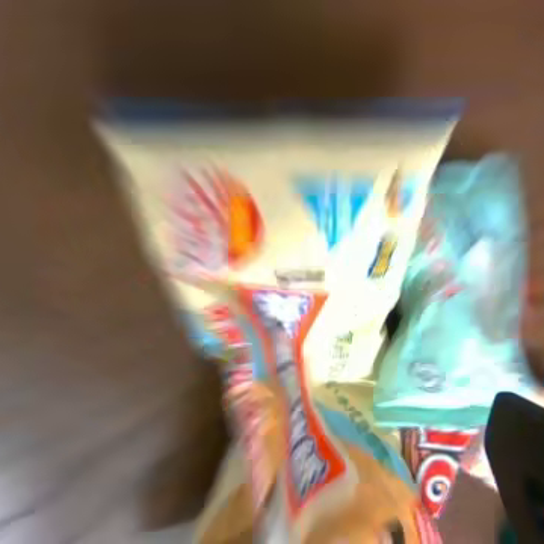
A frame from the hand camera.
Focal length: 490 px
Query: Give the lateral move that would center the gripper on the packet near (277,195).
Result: 2.0cm to the right
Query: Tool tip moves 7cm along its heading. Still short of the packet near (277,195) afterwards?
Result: Yes
